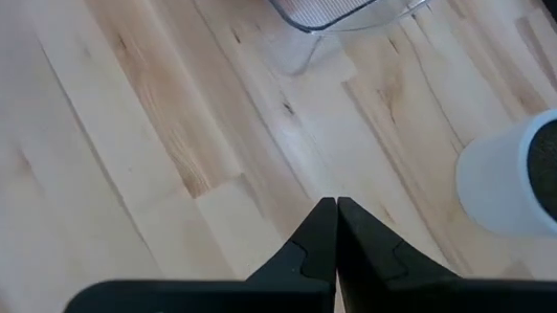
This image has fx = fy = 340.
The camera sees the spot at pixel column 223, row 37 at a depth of 29.3 cm.
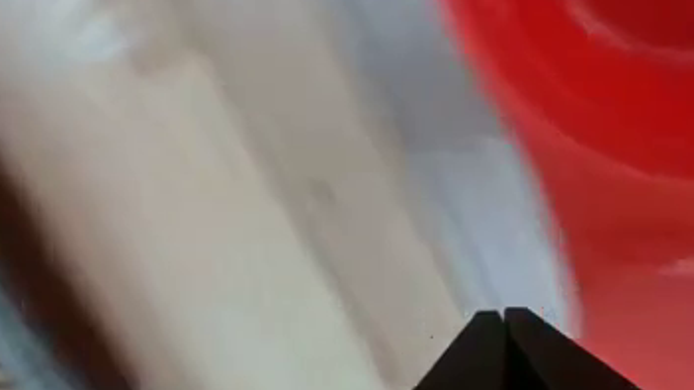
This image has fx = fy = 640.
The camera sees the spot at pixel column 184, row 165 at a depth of 20.0 cm.
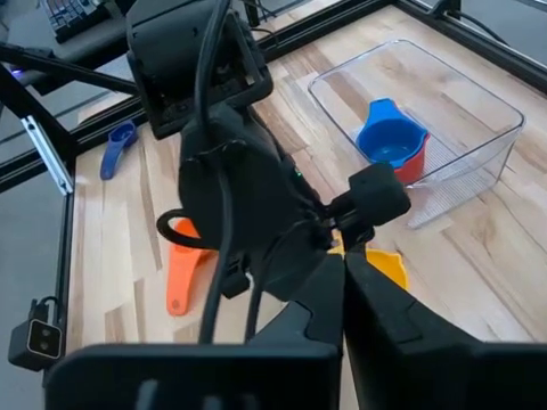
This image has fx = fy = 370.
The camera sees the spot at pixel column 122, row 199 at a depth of 64.7 cm.
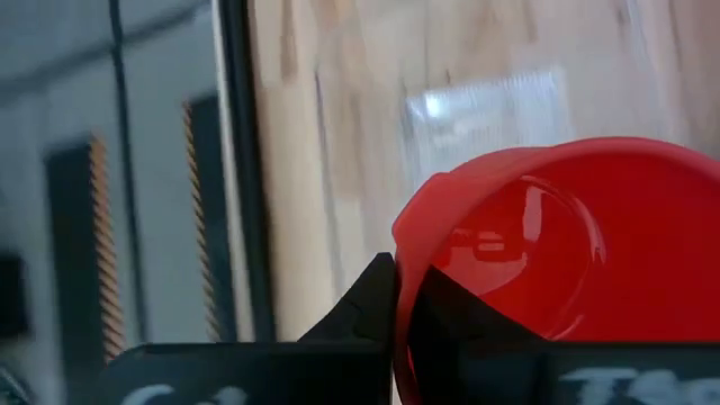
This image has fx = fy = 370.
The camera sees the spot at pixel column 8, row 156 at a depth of 206.2 cm.
